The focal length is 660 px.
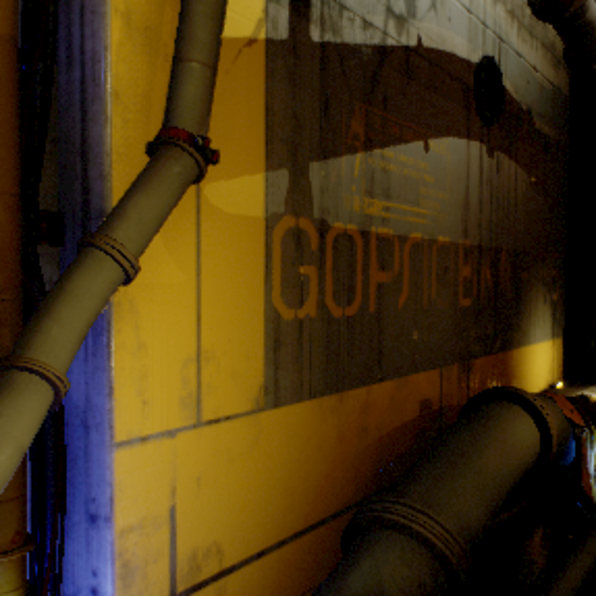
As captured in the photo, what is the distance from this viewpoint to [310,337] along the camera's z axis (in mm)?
5274

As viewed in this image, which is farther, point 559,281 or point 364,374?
point 559,281

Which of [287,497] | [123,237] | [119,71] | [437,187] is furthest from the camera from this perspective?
[437,187]

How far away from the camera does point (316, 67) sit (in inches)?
207

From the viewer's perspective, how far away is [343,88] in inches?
220

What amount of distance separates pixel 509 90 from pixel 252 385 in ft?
20.2

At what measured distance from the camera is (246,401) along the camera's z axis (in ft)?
15.3

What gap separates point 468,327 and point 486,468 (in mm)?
2920

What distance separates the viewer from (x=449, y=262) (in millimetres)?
7366

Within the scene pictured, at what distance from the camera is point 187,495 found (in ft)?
13.9

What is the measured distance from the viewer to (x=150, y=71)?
396 cm

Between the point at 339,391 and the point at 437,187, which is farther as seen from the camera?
the point at 437,187

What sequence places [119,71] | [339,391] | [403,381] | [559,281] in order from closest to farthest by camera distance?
[119,71], [339,391], [403,381], [559,281]

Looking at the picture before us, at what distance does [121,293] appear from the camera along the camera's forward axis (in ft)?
12.5

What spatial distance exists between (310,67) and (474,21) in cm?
355

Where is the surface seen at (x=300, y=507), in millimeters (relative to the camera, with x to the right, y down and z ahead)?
(32, 1658, 5207)

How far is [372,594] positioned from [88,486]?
1828 mm

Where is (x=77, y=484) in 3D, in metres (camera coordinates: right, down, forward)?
(-1.28, 1.10, 3.96)

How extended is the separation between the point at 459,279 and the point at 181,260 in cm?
431

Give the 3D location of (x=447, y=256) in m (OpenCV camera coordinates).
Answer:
(1.69, -0.46, 7.32)

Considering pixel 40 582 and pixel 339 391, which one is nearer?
pixel 40 582

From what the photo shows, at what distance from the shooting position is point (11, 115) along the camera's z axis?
333cm

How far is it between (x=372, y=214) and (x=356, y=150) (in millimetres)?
605
